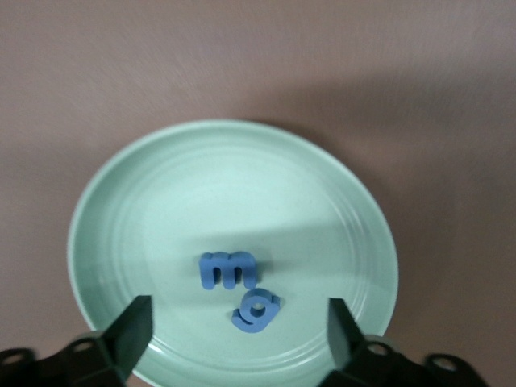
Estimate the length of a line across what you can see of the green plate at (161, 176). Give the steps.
Real size ≈ 19.4 cm
Opposite edges: (67, 253), (396, 253)
Apparent size = 396 - 67 = 329 px
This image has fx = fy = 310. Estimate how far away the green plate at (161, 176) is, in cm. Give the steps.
Distance from the camera = focal length · real size / apparent size = 310 · 19.4 / 329 = 18.3 cm
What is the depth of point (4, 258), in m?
0.227
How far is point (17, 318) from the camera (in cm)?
24.4
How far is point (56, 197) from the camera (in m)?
0.209
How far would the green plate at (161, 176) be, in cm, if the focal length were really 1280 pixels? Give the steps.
Distance from the camera = focal length · real size / apparent size = 1280 · 19.4 / 329 = 75.5 cm
